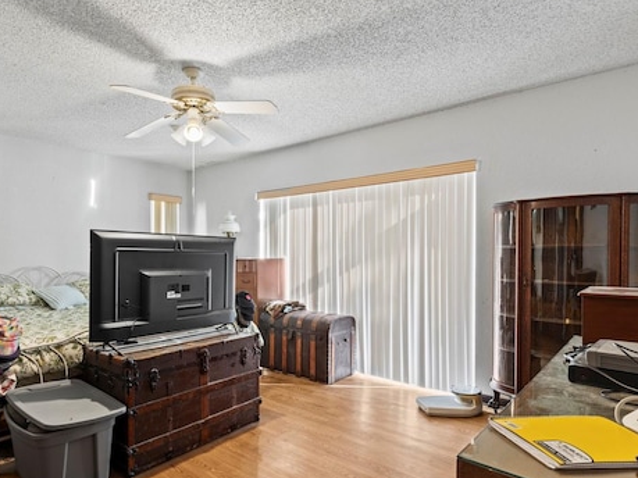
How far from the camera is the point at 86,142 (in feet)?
14.4

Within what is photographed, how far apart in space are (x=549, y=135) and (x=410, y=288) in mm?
1628

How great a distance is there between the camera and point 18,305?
365 cm

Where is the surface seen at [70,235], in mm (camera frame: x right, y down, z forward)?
(-2958, -43, 4546)

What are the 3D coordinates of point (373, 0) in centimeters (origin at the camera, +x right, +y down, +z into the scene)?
(25, -118, 214)

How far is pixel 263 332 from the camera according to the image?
4.38 metres

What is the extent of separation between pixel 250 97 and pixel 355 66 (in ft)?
3.00

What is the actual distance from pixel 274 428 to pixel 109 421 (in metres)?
1.25

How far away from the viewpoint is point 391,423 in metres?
3.04

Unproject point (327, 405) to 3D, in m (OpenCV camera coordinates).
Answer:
(0.06, 1.39, 3.36)

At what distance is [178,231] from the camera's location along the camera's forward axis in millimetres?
5880

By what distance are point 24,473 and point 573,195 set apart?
151 inches

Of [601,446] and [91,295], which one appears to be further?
[91,295]

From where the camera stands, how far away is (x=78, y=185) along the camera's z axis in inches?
183

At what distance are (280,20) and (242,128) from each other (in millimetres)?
1873

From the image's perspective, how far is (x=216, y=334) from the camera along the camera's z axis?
2.81 metres

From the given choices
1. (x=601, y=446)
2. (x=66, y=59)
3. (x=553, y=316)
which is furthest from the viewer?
(x=553, y=316)

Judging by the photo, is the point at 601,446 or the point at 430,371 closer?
the point at 601,446

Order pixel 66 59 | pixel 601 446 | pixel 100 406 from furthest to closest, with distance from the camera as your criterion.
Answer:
pixel 66 59 → pixel 100 406 → pixel 601 446

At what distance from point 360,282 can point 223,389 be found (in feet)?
6.64

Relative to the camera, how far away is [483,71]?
3034 mm

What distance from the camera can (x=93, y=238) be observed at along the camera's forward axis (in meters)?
2.17
